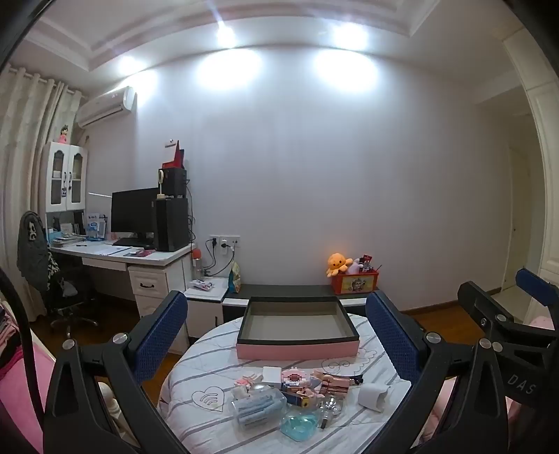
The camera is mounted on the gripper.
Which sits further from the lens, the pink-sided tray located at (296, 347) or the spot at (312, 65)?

spot at (312, 65)

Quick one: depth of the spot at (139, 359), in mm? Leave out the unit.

60

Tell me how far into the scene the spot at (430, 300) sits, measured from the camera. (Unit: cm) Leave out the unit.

164.3

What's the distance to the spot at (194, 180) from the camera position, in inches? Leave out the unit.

62.5

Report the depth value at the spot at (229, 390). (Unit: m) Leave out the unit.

0.315

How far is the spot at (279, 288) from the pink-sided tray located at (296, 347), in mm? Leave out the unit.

1188

